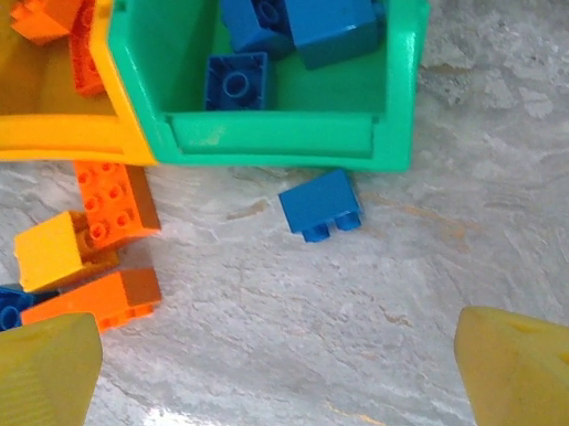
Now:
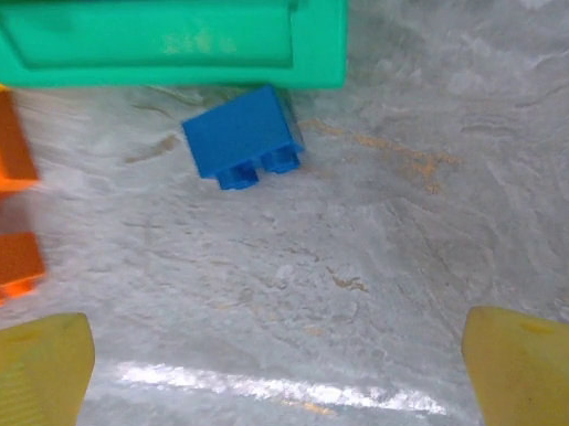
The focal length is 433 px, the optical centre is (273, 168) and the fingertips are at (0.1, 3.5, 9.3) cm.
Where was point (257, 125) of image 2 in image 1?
[334, 197]
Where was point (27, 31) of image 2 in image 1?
[186, 129]
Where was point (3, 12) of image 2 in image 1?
[173, 116]
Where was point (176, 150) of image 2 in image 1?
[265, 211]
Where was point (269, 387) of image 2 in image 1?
[332, 400]
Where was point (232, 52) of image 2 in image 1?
[327, 147]
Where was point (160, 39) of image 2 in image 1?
[277, 137]
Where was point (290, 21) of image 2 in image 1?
[372, 129]
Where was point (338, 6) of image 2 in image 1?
[407, 119]
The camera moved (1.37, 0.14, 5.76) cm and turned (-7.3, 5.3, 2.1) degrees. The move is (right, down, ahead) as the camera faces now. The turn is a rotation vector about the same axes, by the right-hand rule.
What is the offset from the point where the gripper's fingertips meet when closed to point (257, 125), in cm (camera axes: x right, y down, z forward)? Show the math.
Match in image 1: (334, 197)
Lens distortion: small
Without the rotation = (334, 197) rotated by (7.3, -5.3, -2.1) degrees = (294, 140)
Disparity in x = 294 - 257 = 37 px
Pixels from centre = 294 - 273 = 21 px
Depth = (focal length * move right - pixels from centre * move ahead) / disparity = (433 * 1.37 - 21 * 5.76) / 37 = (593.21 - 120.96) / 37 = 472.25 / 37 = 12.8 cm
Right of the camera = (x - centre x) * depth / focal length = (257 - 273) * 12.8 / 433 = -0.5 cm
Down from the camera = (y - centre y) * depth / focal length = (125 - 168) * 12.8 / 433 = -1.3 cm
From the fingertips = (right, down, depth) - fingertips = (-0.5, -1.3, 12.8) - (0.1, 3.5, 9.3) = (-0.6, -4.8, 3.5) cm
Between the fingers? no
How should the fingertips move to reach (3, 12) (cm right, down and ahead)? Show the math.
Match in image 1: (173, 116)
Lens distortion: small
Without the rotation = (173, 116) rotated by (7.3, -5.3, -2.1) degrees = (124, 61)
Disparity in x = 124 - 3 = 121 px
Pixels from centre = 124 - 273 = -149 px
Depth = (focal length * move right - pixels from centre * move ahead) / disparity = (433 * 1.37 - (-149) * 5.76) / 121 = (593.21 - (-858.24)) / 121 = 1451.45 / 121 = 12.0 cm
Right of the camera = (x - centre x) * depth / focal length = (3 - 273) * 12.0 / 433 = -7.5 cm
Down from the camera = (y - centre y) * depth / focal length = (12 - 168) * 12.0 / 433 = -4.3 cm
From the fingertips = (right, down, depth) - fingertips = (-7.5, -4.3, 12.0) - (0.1, 3.5, 9.3) = (-7.6, -7.8, 2.7) cm
Between the fingers? no
